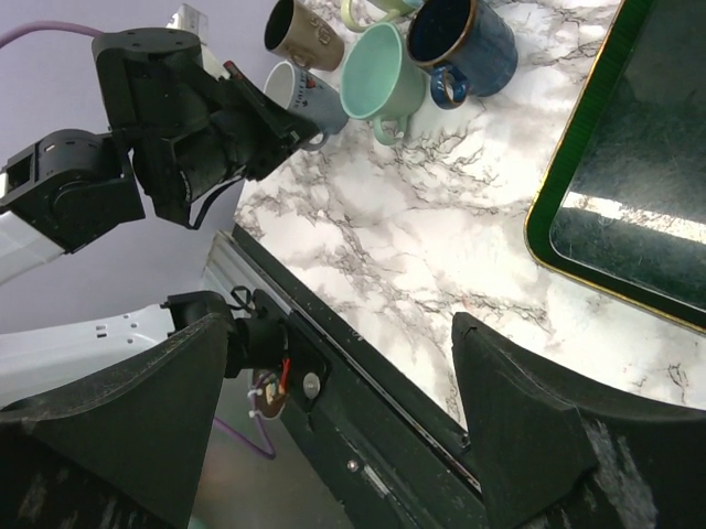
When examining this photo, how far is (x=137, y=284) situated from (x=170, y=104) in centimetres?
50.3

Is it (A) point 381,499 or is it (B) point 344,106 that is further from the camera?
(B) point 344,106

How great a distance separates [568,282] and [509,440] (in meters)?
0.25

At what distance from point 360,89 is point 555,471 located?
442mm

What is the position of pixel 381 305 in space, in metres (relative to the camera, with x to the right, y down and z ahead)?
(0.026, 0.040, 0.445)

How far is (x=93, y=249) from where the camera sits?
66.1 cm

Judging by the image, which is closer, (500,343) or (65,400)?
(65,400)

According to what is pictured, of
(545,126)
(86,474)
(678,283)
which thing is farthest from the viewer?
(545,126)

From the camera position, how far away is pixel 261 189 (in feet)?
2.19

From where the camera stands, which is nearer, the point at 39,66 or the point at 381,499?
the point at 381,499

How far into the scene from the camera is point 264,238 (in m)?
0.64

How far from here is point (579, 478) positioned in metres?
0.06

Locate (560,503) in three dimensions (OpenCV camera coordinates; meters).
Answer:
(0.034, 0.039, 0.070)

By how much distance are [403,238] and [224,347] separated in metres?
0.31

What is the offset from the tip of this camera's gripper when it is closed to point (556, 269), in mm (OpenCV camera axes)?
(144, -18, 147)

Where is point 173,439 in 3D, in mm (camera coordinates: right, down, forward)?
(-44, 41, 103)

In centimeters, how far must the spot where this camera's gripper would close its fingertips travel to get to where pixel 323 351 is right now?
36.3

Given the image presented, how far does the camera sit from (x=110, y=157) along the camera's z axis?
31.4 centimetres

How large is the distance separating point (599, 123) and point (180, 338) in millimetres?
315

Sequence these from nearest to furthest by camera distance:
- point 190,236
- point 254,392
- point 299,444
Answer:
point 299,444 → point 254,392 → point 190,236

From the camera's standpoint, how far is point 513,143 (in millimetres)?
357

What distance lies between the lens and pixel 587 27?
324 mm

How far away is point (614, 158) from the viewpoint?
295mm

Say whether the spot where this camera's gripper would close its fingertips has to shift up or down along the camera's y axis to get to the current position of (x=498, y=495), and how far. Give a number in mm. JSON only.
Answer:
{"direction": "down", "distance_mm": 34}

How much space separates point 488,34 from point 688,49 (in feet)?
0.42

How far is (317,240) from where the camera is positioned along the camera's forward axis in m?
0.54

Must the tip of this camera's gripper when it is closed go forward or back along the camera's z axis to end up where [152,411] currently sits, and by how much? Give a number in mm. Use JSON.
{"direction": "back", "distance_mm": 56}
